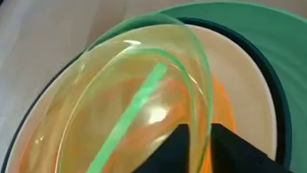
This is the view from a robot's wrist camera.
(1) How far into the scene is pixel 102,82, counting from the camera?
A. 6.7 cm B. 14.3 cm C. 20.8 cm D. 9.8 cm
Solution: C. 20.8 cm
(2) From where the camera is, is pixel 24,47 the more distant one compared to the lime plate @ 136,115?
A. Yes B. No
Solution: A. Yes
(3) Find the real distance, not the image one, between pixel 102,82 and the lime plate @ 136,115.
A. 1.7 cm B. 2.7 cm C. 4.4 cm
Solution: C. 4.4 cm
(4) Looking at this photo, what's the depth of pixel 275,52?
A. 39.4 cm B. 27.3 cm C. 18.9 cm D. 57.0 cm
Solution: C. 18.9 cm
